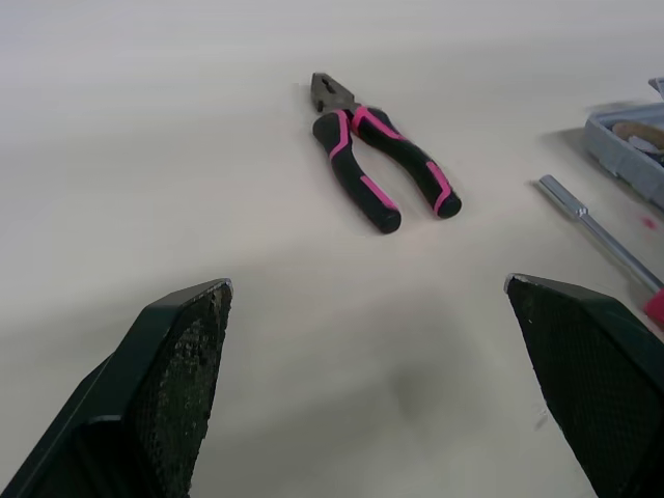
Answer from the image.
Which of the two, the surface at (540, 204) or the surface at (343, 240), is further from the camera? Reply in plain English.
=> The surface at (540, 204) is more distant.
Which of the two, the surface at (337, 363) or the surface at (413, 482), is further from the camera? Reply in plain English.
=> The surface at (337, 363) is more distant.
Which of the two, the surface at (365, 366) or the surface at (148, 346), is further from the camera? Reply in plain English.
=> The surface at (365, 366) is more distant.
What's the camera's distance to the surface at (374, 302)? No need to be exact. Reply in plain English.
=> Its depth is about 161 millimeters.
